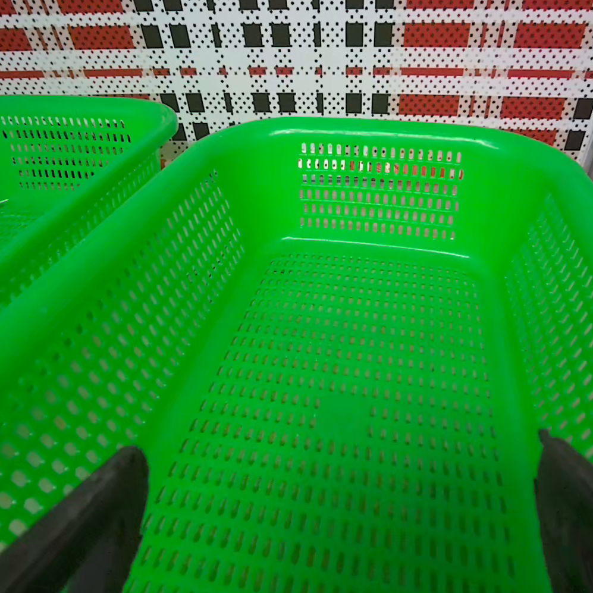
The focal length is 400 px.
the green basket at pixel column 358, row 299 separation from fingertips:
20.7 cm.
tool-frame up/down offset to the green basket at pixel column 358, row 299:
Down 7.7 cm.
